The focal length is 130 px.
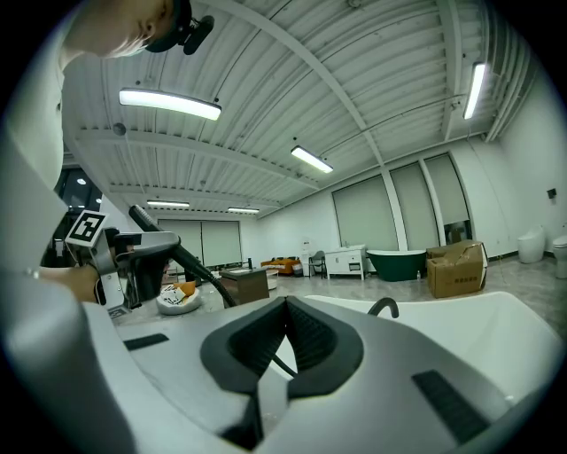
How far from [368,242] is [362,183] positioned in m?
1.696

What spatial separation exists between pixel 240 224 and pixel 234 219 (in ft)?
1.420

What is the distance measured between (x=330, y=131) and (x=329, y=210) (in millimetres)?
2507

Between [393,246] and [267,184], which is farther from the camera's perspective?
[267,184]

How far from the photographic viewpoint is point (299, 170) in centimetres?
333.5

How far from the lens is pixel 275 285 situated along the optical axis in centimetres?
341.5

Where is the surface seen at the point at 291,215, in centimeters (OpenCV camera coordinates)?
(27.6, -50.0, 528.9)

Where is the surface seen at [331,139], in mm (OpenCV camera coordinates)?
(916, -1741, 2259)

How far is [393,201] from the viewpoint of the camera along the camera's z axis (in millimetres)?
2803

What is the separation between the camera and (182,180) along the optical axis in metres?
2.783

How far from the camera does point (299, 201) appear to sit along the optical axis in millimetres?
5057

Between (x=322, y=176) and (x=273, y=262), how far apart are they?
365.3 centimetres

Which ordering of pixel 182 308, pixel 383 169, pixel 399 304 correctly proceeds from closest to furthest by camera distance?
pixel 399 304 < pixel 182 308 < pixel 383 169

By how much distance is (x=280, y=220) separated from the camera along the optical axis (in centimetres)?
572.2

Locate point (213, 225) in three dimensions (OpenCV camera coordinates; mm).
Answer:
(-2952, -117, 5170)

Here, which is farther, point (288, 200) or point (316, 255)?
point (288, 200)

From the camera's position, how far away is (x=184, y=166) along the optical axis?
2.331m

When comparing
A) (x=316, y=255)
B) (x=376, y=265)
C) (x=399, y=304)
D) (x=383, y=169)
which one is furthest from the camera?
(x=316, y=255)

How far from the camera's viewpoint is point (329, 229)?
13.694 ft

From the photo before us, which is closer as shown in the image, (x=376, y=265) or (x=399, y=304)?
(x=399, y=304)

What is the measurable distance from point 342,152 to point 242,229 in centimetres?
452.9

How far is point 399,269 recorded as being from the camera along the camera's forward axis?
2163 millimetres

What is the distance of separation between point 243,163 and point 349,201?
3.084m
